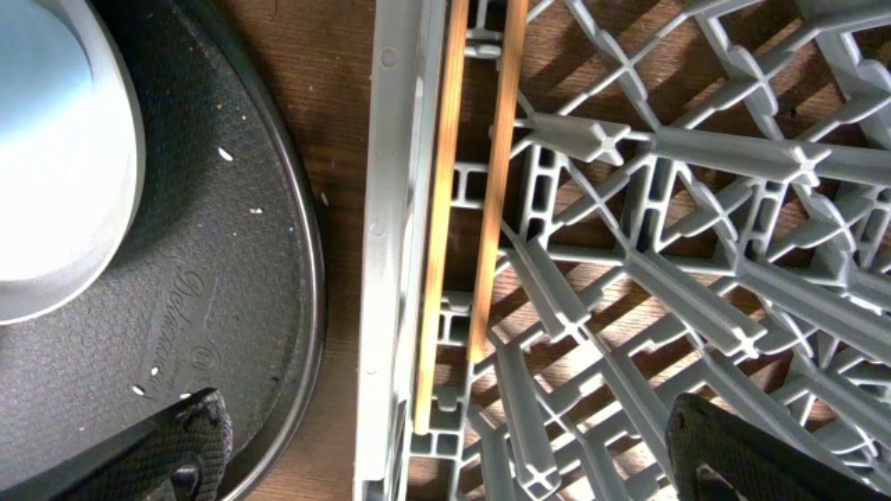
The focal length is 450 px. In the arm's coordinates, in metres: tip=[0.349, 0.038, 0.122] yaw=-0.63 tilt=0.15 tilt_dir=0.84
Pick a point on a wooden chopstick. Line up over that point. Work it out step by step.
Wooden chopstick: at (478, 329)
Where the gripper would land: (438, 263)
Offset right in the image ~ 0.019 m
Offset up in the image ~ -0.032 m
Image right, in the arm's axes = (cos(yaw), sin(yaw)) = (cos(-0.63), sin(-0.63)) = (0.808, -0.589)
Image up, in the arm's axes = (-sin(yaw), cos(yaw)) = (0.589, 0.808)
Move = offset right * image right + offset up * image up = 0.019 * (0.808, -0.589) + (-0.032) * (0.589, 0.808) = (-0.003, -0.037) m
Goal = tip + move = (0.349, 0.038) + (-0.003, -0.037) = (0.346, 0.001) m
Distance to move = sqrt((-0.003)**2 + (-0.037)**2) = 0.037 m
Lined up before the move (within 0.02 m)? 0.037 >= 0.02, so no
